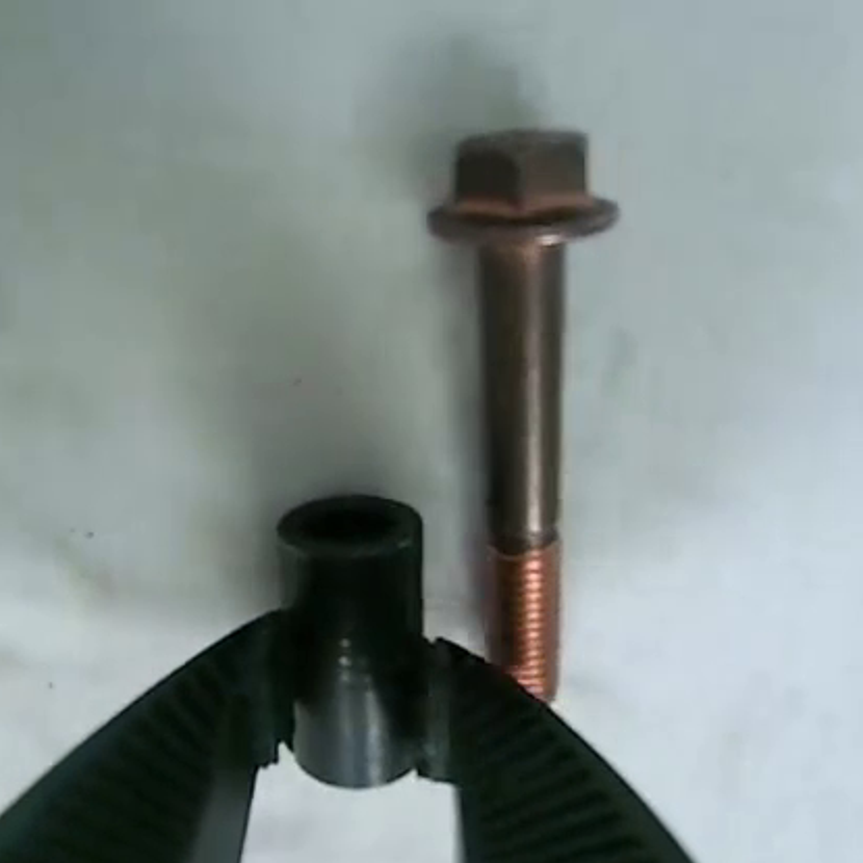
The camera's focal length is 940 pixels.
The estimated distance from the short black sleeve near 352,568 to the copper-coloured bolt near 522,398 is 1.4 in.
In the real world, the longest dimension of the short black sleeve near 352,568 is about 1.7 in.
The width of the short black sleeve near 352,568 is 0.7 in.
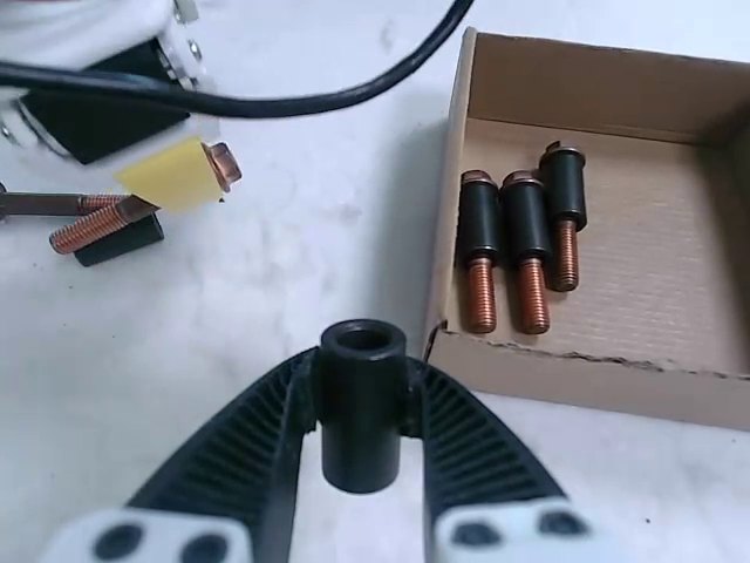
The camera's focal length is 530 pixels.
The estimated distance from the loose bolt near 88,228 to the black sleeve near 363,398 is 6.0 in.
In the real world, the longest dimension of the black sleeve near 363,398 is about 1.6 in.
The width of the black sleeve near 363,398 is 0.9 in.
